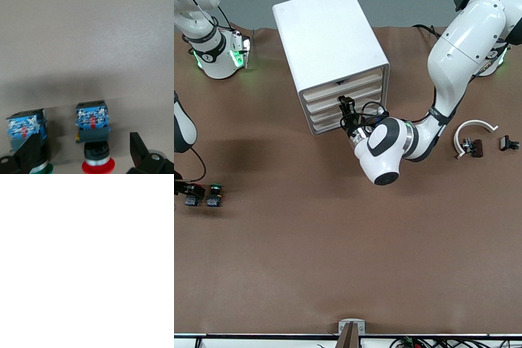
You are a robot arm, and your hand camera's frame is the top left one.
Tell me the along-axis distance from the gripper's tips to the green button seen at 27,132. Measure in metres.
approx. 0.005 metres
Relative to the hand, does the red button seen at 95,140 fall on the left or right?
right
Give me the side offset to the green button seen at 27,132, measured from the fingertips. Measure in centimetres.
6.4 centimetres to the left
